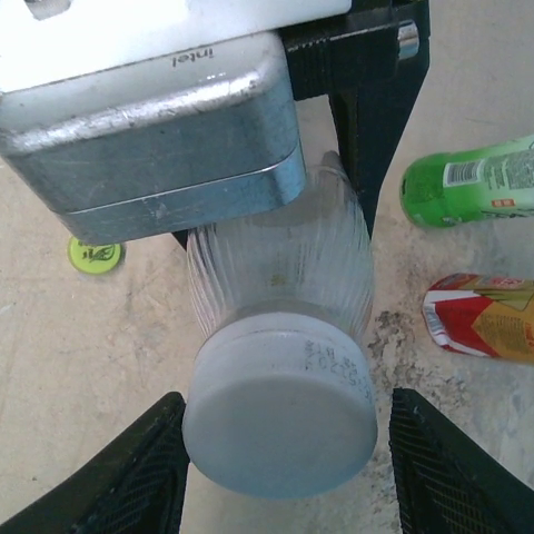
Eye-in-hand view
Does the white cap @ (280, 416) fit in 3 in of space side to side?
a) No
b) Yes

b)

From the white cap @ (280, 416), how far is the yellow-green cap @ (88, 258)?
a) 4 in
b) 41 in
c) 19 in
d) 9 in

d)

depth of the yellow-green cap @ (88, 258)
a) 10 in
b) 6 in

a)

